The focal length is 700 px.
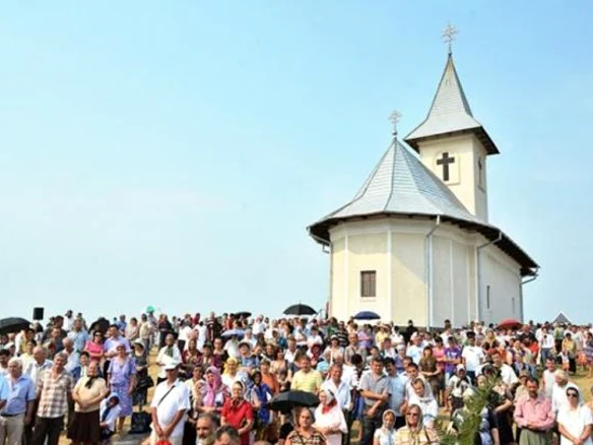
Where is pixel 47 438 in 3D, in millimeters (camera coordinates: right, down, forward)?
(-3702, 3205, 10265)

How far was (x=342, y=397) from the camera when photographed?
419 inches

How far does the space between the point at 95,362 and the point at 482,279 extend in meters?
21.9

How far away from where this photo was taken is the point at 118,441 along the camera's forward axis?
11240 millimetres

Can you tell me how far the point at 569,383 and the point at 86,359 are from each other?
7.62m

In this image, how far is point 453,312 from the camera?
27.1 metres

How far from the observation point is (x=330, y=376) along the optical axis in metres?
10.8

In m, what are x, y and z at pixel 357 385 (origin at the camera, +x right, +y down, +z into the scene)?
(1.02, 2.70, 11.55)

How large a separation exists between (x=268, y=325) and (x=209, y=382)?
35.6 feet

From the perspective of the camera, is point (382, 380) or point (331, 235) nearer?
point (382, 380)

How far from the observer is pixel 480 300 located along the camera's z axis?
2914 cm

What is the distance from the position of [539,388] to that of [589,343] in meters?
12.0

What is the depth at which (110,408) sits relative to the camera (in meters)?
11.5

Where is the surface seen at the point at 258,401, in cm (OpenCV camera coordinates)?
(-57, 267, 1034)

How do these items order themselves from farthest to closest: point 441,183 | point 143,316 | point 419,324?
point 441,183 → point 419,324 → point 143,316

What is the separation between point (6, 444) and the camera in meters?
10.1

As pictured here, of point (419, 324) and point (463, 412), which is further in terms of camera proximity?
point (419, 324)

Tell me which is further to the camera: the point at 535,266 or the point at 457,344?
the point at 535,266

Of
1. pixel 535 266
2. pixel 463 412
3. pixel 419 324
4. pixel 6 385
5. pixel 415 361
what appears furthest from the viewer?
pixel 535 266

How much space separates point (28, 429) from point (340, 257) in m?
18.3

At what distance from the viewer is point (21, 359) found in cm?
1122

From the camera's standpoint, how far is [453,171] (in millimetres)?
36556

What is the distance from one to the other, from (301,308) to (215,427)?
18.4 meters
